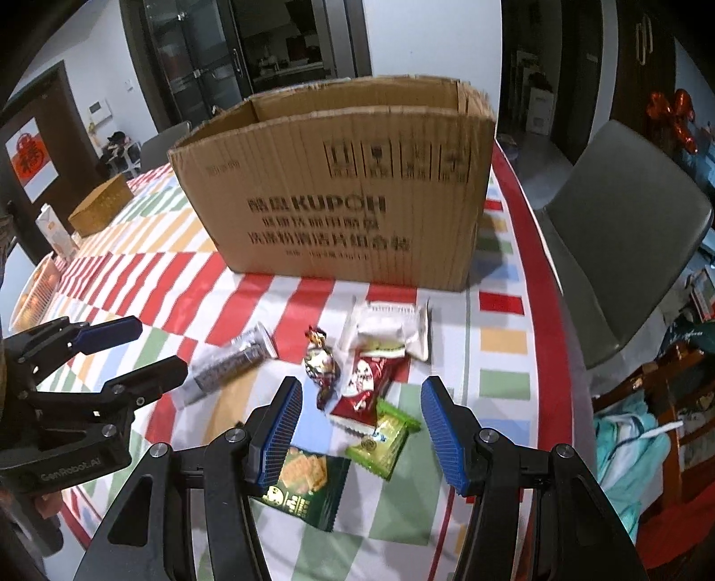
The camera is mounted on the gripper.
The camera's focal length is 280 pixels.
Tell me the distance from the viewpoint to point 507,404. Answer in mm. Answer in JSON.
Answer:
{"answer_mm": 166}
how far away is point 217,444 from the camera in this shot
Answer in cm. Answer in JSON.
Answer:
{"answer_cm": 6.7}
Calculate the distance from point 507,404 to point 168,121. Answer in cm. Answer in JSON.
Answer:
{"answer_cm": 234.4}
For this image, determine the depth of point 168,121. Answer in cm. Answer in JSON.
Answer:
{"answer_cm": 127.6}
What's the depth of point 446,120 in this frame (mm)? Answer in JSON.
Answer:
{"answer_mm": 108}
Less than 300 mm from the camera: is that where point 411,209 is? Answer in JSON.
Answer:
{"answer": true}
